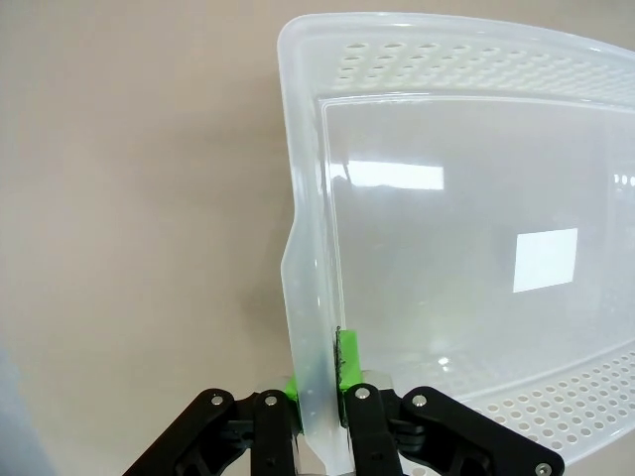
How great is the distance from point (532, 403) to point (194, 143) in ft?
0.89

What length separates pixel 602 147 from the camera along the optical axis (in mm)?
173

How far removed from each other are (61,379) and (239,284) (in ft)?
0.67

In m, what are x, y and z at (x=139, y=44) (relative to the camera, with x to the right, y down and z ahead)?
(-0.113, -0.127, 0.185)

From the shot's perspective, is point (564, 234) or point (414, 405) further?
point (564, 234)

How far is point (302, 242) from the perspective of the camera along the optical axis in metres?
0.11

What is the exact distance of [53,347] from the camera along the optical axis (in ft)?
0.77

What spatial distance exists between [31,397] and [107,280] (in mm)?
195

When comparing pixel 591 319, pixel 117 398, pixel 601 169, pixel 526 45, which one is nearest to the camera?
pixel 526 45

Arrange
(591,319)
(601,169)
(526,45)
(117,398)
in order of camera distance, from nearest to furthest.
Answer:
(526,45)
(601,169)
(591,319)
(117,398)

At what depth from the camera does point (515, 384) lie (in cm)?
21.1

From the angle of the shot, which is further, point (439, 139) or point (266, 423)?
point (439, 139)

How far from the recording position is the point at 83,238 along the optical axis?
214 mm

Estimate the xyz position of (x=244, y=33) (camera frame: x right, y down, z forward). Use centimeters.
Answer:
(-4.2, -12.2, 18.2)

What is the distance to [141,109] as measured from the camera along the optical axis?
194 millimetres

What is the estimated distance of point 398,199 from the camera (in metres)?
0.18

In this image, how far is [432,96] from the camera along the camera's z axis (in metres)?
0.17

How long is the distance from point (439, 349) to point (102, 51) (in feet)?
0.96

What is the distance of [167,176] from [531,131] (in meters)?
0.22

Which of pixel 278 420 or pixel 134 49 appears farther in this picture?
pixel 134 49

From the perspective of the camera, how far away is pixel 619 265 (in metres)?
0.19

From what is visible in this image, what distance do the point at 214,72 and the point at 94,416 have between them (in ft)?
0.96

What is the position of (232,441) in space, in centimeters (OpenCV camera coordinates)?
(-2.8, 6.6, 10.5)
